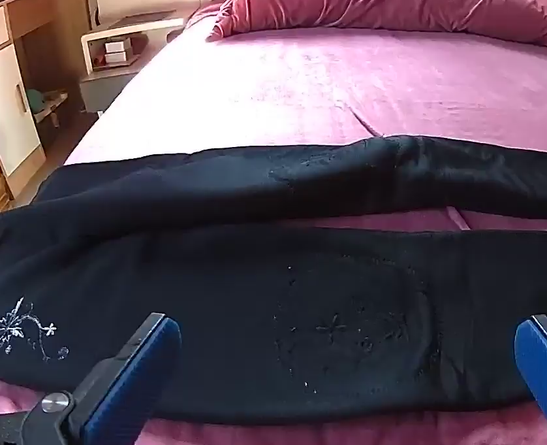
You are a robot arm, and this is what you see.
- Please verify whether the lens is less than 1 meter from the spot at <416, 115>.
- Yes.
- What distance separates the spot at <278, 253> from the camera?
- Around 0.369 meters.
- What's the depth to the spot at <476, 342>?
- Around 0.274 meters.
